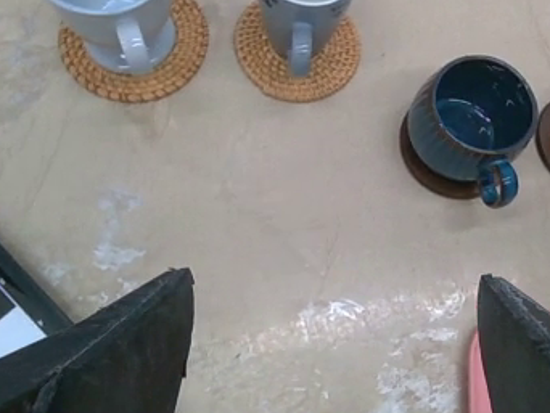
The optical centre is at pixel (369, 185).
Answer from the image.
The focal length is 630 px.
(1) position of the navy cup wrt camera, x right, y down, z forward, units millimetres?
Solution: (81, -51, 491)
